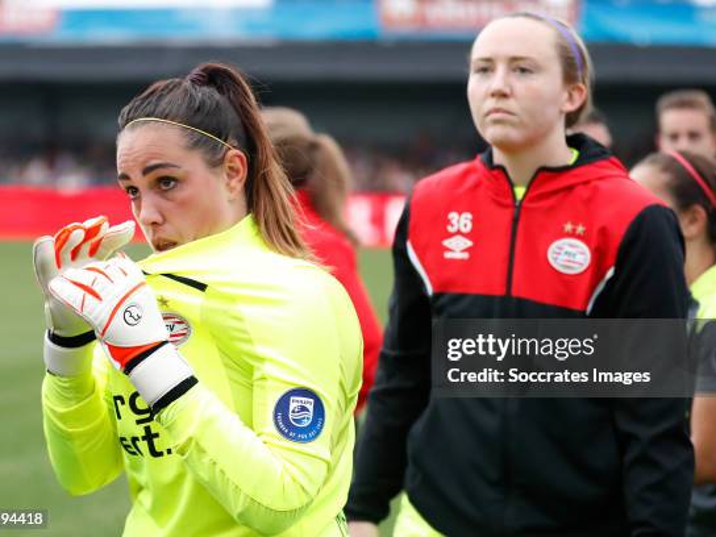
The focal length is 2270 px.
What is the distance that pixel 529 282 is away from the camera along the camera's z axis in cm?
593

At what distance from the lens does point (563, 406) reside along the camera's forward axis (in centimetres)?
582

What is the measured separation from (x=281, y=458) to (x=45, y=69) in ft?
219

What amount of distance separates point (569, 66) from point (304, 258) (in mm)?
1422

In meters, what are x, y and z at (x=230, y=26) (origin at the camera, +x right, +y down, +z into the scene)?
(-3.55, -6.76, 63.47)

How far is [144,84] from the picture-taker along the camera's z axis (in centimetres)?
7469

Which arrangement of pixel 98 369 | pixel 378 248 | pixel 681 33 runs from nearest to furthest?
pixel 98 369, pixel 378 248, pixel 681 33

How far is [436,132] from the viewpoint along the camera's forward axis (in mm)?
70999

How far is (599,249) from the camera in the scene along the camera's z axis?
229 inches

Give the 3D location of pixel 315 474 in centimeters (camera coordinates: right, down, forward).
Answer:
(-8, 40, 439)

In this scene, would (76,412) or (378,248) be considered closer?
(76,412)

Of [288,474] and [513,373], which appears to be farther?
[513,373]

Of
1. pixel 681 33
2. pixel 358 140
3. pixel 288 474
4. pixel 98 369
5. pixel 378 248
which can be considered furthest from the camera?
pixel 358 140

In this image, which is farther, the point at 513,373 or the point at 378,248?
the point at 378,248

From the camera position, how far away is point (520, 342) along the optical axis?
596 cm

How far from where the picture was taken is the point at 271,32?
63970 millimetres

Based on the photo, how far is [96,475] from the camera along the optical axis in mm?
5301

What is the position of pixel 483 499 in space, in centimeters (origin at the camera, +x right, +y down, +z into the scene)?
(33, 61, 595)

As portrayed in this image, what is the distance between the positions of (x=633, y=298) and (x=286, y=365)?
156 centimetres

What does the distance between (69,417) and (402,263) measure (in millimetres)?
1670

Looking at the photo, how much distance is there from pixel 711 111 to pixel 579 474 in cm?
748

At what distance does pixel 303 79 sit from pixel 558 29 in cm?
6476

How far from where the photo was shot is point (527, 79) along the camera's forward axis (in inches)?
237
